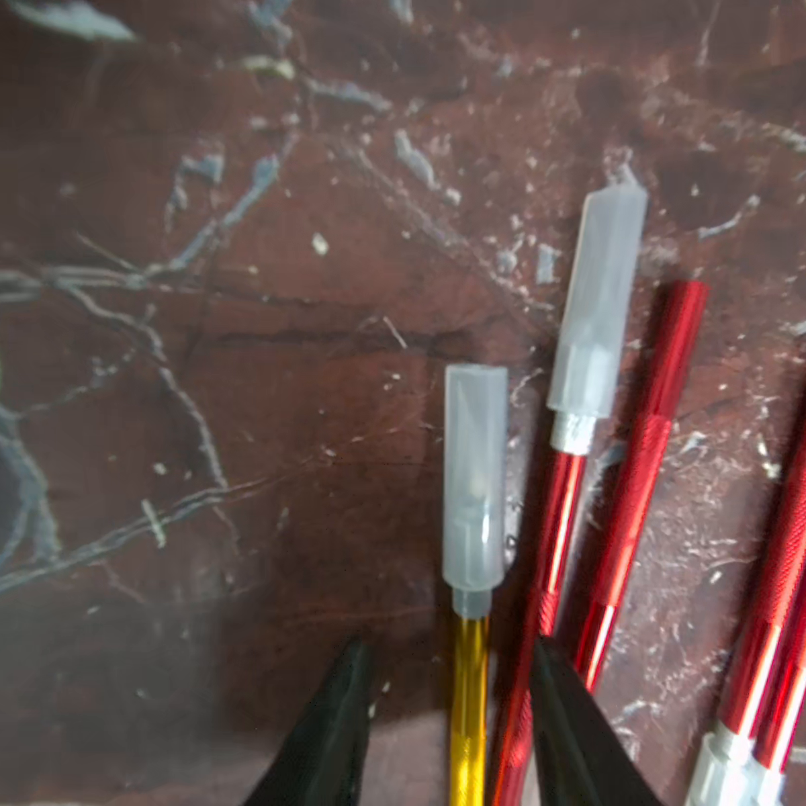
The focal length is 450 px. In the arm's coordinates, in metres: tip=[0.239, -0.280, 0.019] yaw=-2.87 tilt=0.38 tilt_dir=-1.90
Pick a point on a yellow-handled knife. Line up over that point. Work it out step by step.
Yellow-handled knife: pixel (467, 697)
Going straight down, the gripper lands at: (439, 638)
Offset right in the image ≈ 0.005 m
Offset up in the image ≈ -0.010 m
Image right, in the arm's axes = (cos(yaw), sin(yaw)) = (cos(-2.87), sin(-2.87)) = (-0.963, -0.268)
Image up, in the arm's axes = (-sin(yaw), cos(yaw)) = (0.268, -0.963)
Move = offset right × image right + offset up × image up = 0.005 × (-0.963, -0.268) + (-0.010) × (0.268, -0.963) = (-0.007, 0.008) m
Goal = tip + move = (0.239, -0.280) + (-0.007, 0.008) = (0.232, -0.272) m
Length of the move = √((-0.007)² + 0.008²) = 0.011 m
Lined up already (within 0.02 m)? 0.011 < 0.02, so yes
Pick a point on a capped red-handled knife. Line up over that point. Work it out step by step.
Capped red-handled knife: pixel (561, 524)
Going straight down, the gripper lands at: (439, 638)
Offset right in the image ≈ 0.025 m
Offset up in the image ≈ 0.025 m
Image right, in the arm's axes = (cos(yaw), sin(yaw)) = (cos(-2.87), sin(-2.87)) = (-0.963, -0.268)
Image up, in the arm's axes = (-sin(yaw), cos(yaw)) = (0.268, -0.963)
Move = offset right × image right + offset up × image up = 0.025 × (-0.963, -0.268) + 0.025 × (0.268, -0.963) = (-0.017, -0.031) m
Goal = tip + move = (0.239, -0.280) + (-0.017, -0.031) = (0.222, -0.311) m
Length of the move = √((-0.017)² + (-0.031)²) = 0.035 m
Lined up already (within 0.02 m)? 0.035 ≥ 0.02, so no
